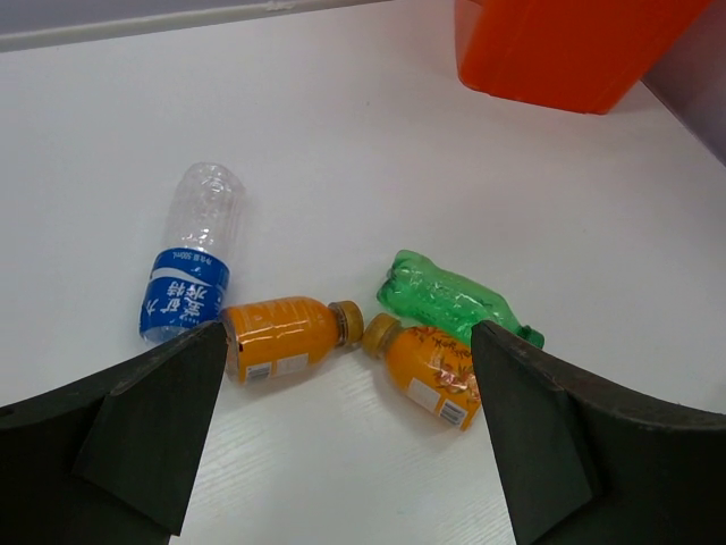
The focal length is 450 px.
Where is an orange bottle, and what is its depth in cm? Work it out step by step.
Position in the image: (278, 335)
Edges: (287, 297), (299, 370)
Size in pixels = sqrt((299 - 287)^2 + (370 - 297)^2) = 74 px
Actual size: about 5.9 cm
Depth = focal length * actual size / size in pixels = 450 * 5.9 / 74 = 35.9 cm
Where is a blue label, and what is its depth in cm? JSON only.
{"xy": [191, 256], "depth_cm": 36.2}
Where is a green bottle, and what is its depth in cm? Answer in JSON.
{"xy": [454, 295], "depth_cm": 40.3}
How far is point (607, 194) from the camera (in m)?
0.561
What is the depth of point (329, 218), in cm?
47.5
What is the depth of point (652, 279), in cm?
51.2
